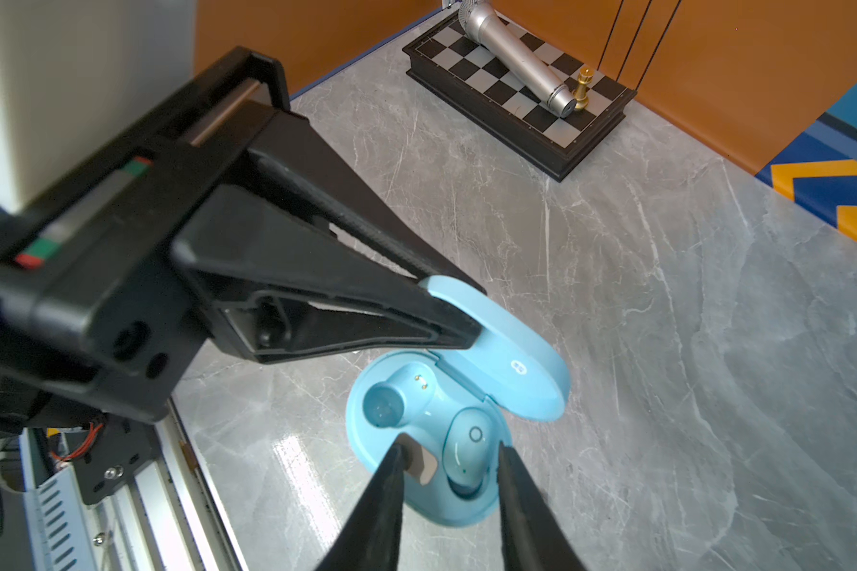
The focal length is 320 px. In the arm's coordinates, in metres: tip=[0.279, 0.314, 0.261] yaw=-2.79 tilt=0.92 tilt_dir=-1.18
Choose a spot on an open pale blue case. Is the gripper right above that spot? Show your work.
Open pale blue case: pixel (434, 399)
Where the gripper would land: (453, 465)
Offset right in the picture ≈ -0.006 m
Offset up in the picture ≈ 0.018 m
Picture right, in the arm's axes = (cos(yaw), sin(yaw)) = (cos(-2.79), sin(-2.79)) = (-0.939, -0.344)
Picture up, in the arm's axes = (-sin(yaw), cos(yaw)) = (0.344, -0.939)
Move = offset right × picture right + offset up × picture up = -0.006 × (-0.939, -0.344) + 0.018 × (0.344, -0.939) = (0.012, -0.015) m
New position = tip + move = (0.279, 0.314) + (0.012, -0.015) = (0.291, 0.299) m
Distance to move = √(0.012² + (-0.015)²) = 0.019 m
Lined up (within 0.02 m)? 0.019 < 0.02, so yes
